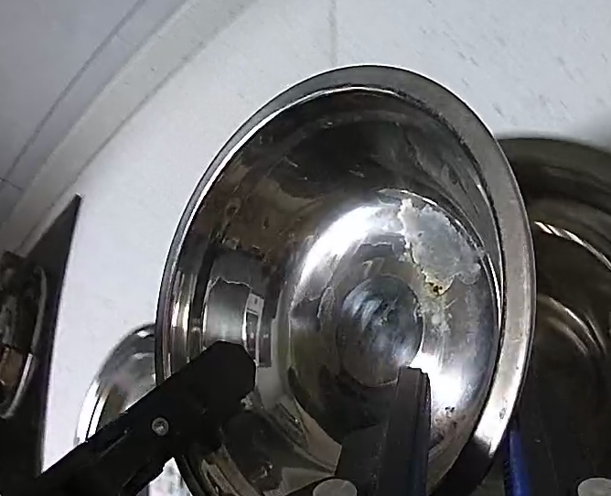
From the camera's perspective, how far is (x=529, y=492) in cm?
7.5

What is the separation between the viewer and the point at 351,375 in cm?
15.7

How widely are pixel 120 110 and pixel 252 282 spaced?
54.2 cm

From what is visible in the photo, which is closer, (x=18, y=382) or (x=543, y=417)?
(x=543, y=417)

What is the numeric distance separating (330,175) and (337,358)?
0.052 m

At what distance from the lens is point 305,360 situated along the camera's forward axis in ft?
0.541

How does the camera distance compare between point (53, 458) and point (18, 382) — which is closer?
point (53, 458)

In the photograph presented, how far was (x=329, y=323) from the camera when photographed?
16.3 centimetres

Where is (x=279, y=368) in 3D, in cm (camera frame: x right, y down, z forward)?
(-0.9, 3.6, 16.8)

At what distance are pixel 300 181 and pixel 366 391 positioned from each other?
0.205 ft

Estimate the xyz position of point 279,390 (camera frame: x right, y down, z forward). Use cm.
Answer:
(-0.9, 4.2, 16.6)

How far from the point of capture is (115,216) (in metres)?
0.539

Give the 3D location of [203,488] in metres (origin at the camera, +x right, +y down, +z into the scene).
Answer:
(-0.031, 0.065, 0.145)

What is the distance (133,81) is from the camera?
60.9 centimetres

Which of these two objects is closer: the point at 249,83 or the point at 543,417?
the point at 543,417

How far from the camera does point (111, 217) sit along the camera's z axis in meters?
0.550

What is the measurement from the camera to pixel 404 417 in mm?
98

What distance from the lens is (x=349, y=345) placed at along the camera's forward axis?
158mm

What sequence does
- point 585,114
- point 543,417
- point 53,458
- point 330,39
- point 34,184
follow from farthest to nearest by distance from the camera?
1. point 34,184
2. point 53,458
3. point 330,39
4. point 585,114
5. point 543,417

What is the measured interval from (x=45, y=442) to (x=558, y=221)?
510 mm

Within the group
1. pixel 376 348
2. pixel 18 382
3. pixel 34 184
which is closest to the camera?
pixel 376 348

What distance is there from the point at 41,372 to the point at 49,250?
0.609 feet

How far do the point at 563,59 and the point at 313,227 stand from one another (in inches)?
6.48
